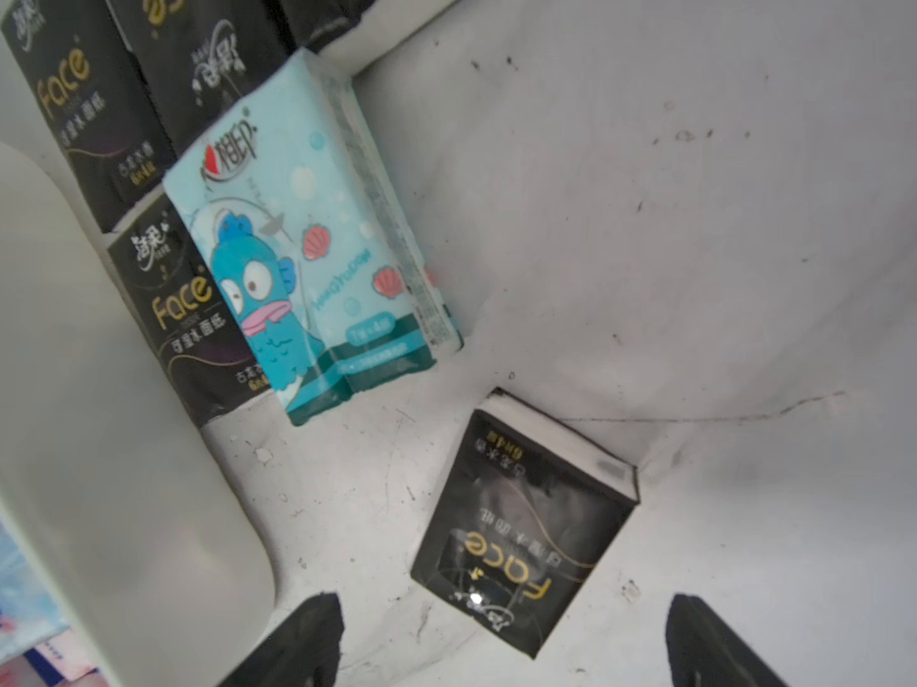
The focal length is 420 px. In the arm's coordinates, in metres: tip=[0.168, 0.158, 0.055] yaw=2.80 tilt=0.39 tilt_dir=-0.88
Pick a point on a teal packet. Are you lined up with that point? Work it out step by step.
Teal packet: pixel (278, 190)
Spot straight below the gripper: (535, 556)
Gap right in the image: about -0.064 m
Gap up in the image: about 0.089 m
Image right, in the arm's axes = (cos(yaw), sin(yaw)) = (cos(2.80), sin(2.80)) = (-0.942, 0.335)
Image up, in the arm's axes = (-sin(yaw), cos(yaw)) = (-0.335, -0.942)
Move = gap right * image right + gap up * image up = -0.064 * (-0.942, 0.335) + 0.089 * (-0.335, -0.942) = (0.030, -0.105) m
New position = tip + move = (0.168, 0.158) + (0.030, -0.105) = (0.198, 0.053) m
Length of the move = sqrt(0.030^2 + (-0.105)^2) = 0.109 m
Lined up (within 0.02 m)? 0.109 >= 0.02, so no
